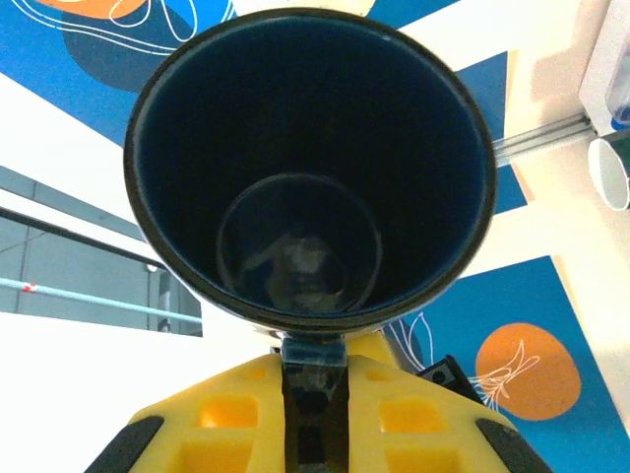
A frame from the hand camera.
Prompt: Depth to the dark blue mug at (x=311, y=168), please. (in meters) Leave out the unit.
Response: 0.150

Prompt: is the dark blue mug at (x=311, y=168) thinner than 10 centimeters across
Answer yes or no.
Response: Yes.

